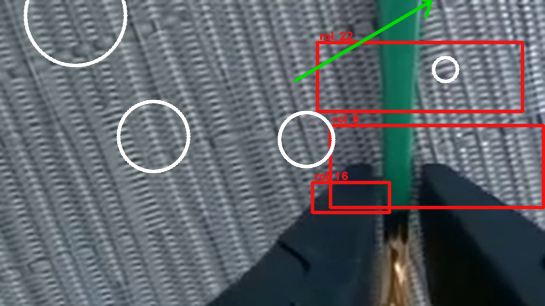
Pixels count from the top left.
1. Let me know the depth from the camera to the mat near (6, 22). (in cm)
8.8 centimeters
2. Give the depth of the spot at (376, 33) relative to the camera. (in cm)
8.3 centimeters
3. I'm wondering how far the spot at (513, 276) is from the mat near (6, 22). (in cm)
7.2 centimeters
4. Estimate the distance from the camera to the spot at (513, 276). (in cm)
6.6 centimeters
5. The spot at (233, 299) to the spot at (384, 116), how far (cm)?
3.5 centimeters
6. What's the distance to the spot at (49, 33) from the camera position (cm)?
8.8 centimeters
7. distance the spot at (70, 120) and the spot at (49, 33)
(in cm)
1.2 centimeters
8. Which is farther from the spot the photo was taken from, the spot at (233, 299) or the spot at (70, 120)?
the spot at (70, 120)
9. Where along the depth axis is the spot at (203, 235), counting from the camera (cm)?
9.5 centimeters
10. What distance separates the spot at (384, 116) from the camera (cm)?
8.7 centimeters
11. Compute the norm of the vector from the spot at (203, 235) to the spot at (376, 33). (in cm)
3.9 centimeters
